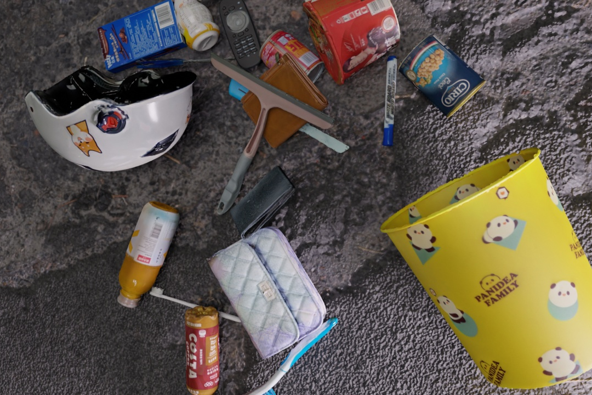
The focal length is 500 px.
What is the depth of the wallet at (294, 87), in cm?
81.8
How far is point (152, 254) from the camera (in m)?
0.857
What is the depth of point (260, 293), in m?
0.796
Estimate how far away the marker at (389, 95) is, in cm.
81.9
